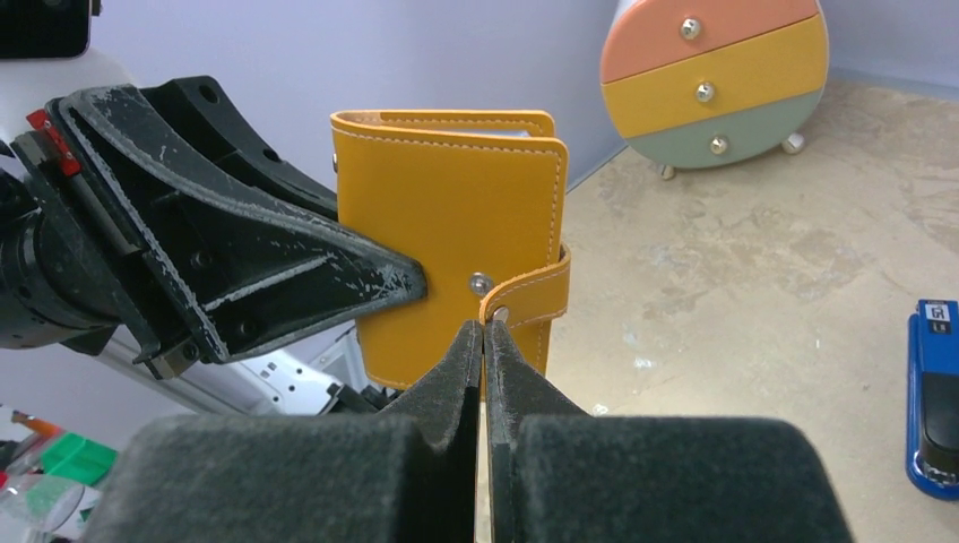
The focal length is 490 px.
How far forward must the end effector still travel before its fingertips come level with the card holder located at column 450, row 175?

3.9 cm

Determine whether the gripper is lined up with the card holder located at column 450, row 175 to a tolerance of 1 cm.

no

